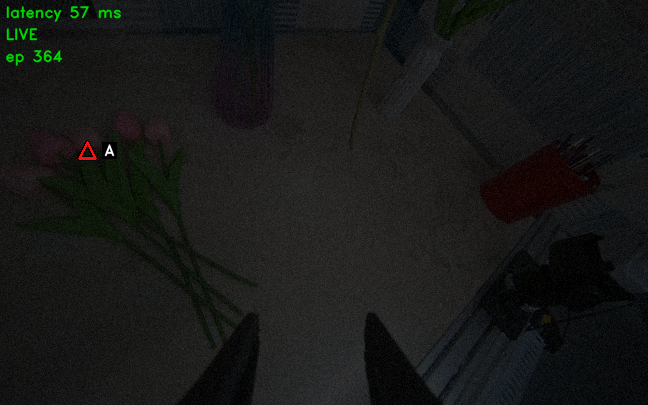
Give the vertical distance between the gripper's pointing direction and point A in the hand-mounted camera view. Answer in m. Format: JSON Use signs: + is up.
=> {"up_m": 0.006}
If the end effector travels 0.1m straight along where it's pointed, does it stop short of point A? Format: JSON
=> {"estimate": true}
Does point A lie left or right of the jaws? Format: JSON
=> {"estimate": "left"}
